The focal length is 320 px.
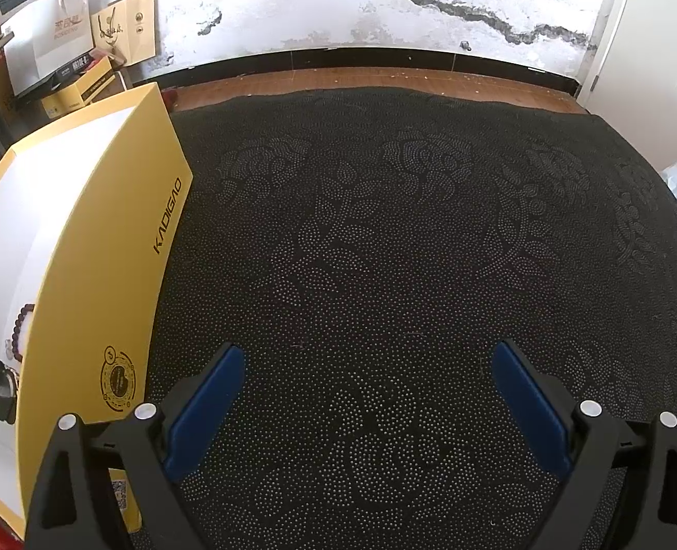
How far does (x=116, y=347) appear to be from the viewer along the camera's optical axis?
15.3 centimetres

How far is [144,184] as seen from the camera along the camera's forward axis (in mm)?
188

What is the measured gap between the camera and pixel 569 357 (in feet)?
0.59

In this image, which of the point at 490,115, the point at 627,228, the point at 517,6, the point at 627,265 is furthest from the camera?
the point at 517,6

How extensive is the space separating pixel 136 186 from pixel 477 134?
0.33 m

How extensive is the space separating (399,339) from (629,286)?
231 millimetres

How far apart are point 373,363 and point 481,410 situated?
0.247ft

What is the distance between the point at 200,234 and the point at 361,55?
4.605 feet

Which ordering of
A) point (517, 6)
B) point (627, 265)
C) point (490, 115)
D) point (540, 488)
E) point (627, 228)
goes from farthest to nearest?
point (517, 6) > point (490, 115) > point (627, 228) > point (627, 265) > point (540, 488)

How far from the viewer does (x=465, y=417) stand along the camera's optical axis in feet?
0.56

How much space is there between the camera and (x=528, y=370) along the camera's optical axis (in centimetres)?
8.3

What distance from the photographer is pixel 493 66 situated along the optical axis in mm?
1211

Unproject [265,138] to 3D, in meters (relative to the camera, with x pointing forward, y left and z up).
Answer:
(0.303, 0.078, 0.140)

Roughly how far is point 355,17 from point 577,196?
1337mm

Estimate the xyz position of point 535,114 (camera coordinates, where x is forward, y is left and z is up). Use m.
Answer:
(0.337, -0.271, 0.221)

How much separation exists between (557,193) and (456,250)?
0.486 ft

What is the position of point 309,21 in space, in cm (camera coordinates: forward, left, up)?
(107.2, 15.4, 110.8)

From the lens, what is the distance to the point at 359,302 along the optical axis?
211 mm

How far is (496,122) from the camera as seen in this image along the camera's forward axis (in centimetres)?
31.8

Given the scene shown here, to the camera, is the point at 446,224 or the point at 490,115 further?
the point at 490,115

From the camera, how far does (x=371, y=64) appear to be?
1266 mm

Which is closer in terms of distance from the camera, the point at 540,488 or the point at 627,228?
the point at 540,488
